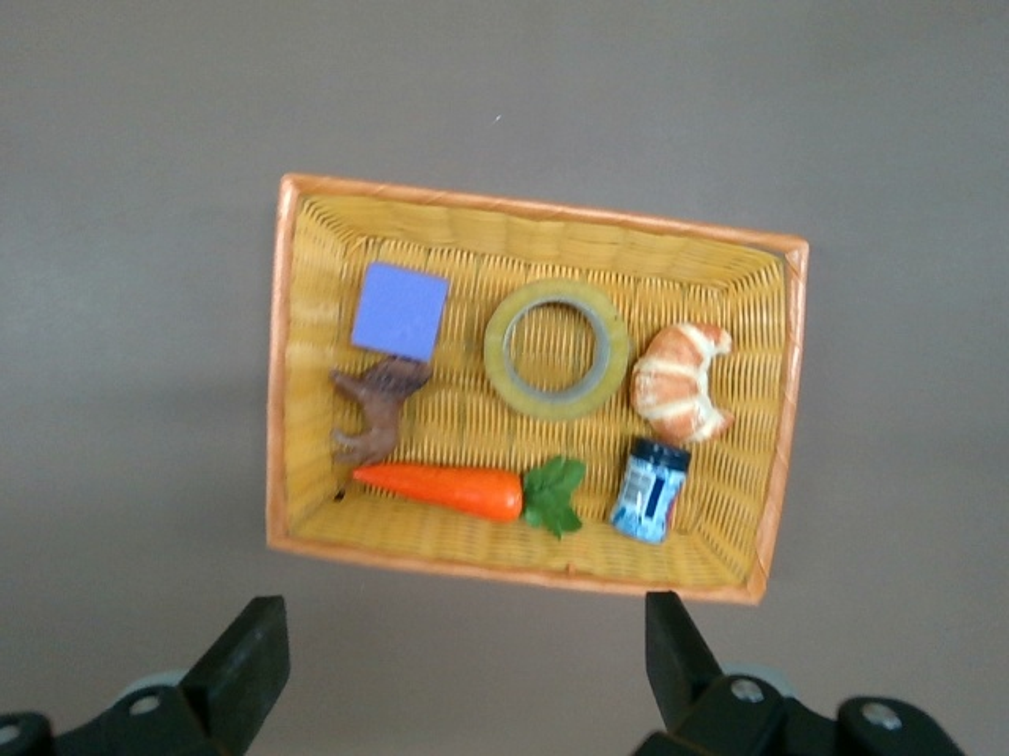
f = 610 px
In real life, the bigger of the purple cube seen at (x=401, y=306) and the yellow tray seen at (x=667, y=271) is the yellow tray.
To get the croissant seen at (x=670, y=397) to the position of the purple cube seen at (x=401, y=306), move it in camera terms 20.5 cm to the left, 6.8 cm up and 3.0 cm back.
With the purple cube seen at (x=401, y=306) as the reference, the tape lies to the right in the picture.
camera-frame move from the tape seen at (x=576, y=400) to the yellow tray seen at (x=667, y=271): 7.5 cm to the right, 10.4 cm up and 0.9 cm forward
